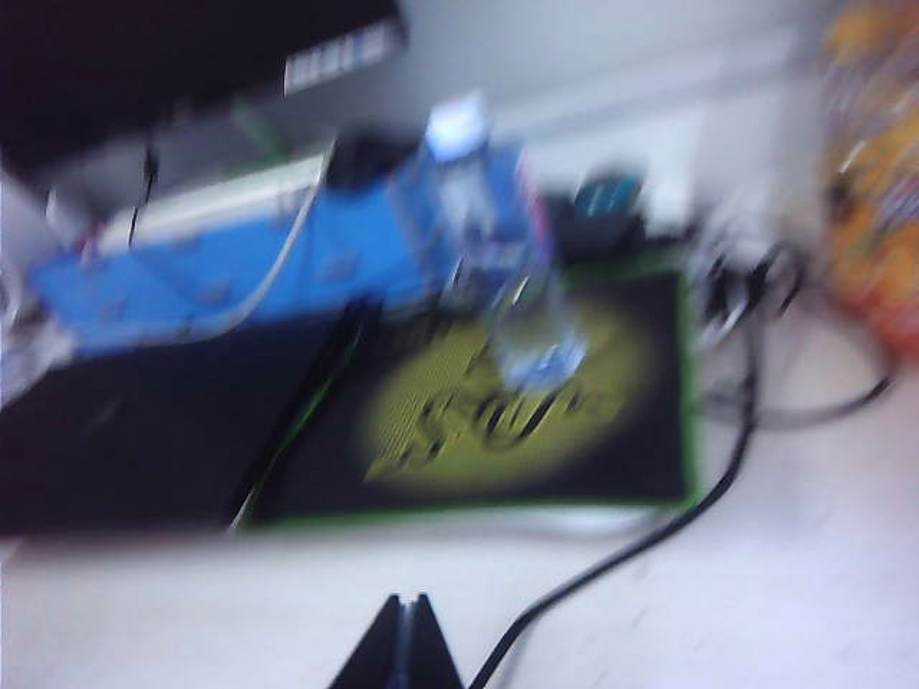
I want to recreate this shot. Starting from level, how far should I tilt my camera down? ~30°.
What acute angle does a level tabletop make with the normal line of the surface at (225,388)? ~90°.
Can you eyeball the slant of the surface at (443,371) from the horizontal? ~2°.
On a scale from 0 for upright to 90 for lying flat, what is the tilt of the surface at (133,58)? ~1°.
